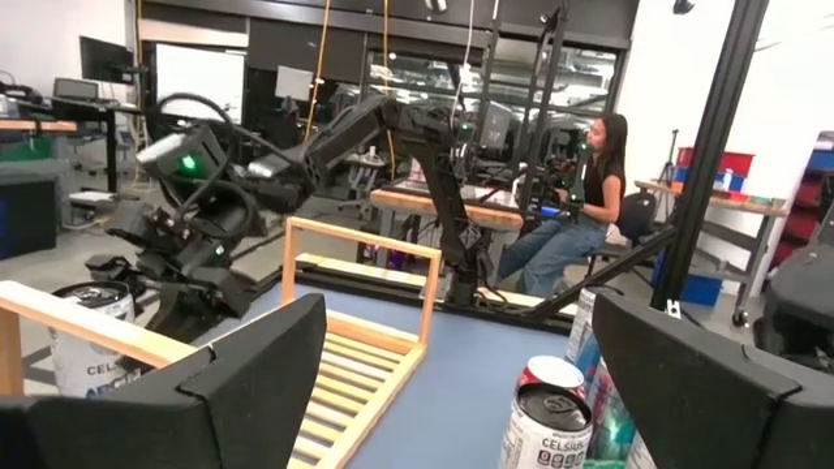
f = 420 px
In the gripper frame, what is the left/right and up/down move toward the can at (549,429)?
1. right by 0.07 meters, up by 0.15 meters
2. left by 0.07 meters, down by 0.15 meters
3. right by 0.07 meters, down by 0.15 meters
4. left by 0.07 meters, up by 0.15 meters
3
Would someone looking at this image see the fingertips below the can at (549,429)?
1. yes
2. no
2
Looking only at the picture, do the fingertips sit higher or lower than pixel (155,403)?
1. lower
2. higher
2
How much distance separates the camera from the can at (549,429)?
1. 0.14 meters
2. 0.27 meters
2
